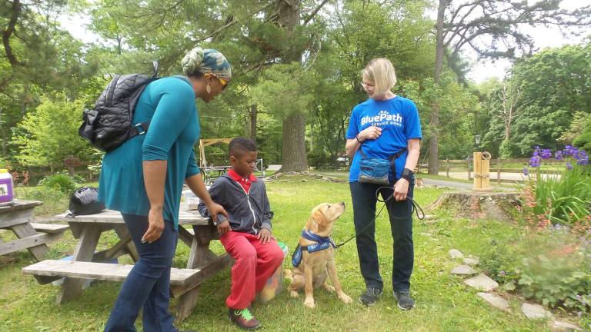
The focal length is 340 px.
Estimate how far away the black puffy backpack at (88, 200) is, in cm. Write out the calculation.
Edges: (68, 207), (104, 207)
Physical size: about 31.0 cm
Apparent size = 104 - 68 = 36 px
Depth = focal length * physical size / apparent size = 340 * 31.0 / 36 = 292.8 cm
